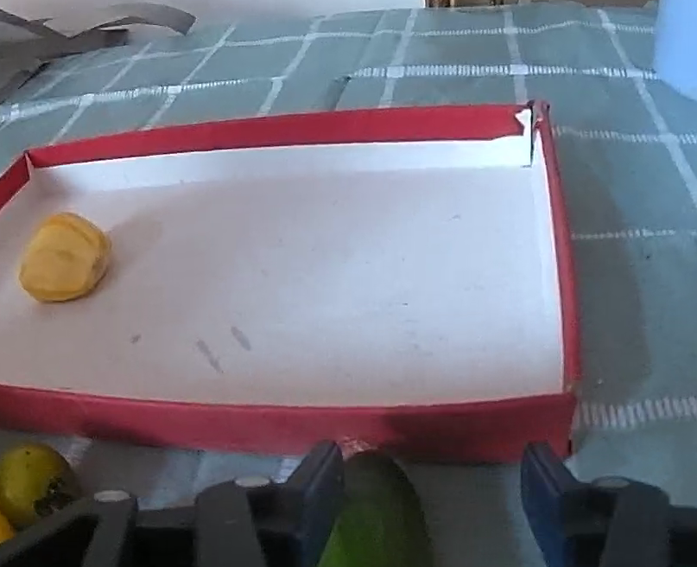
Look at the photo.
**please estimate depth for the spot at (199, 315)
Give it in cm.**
roughly 27.6 centimeters

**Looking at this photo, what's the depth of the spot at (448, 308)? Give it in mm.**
roughly 257 millimeters

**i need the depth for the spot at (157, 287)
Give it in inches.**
roughly 11.6 inches

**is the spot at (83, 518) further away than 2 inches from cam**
yes

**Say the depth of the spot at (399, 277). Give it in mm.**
roughly 275 millimeters

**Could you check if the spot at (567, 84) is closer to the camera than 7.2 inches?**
no

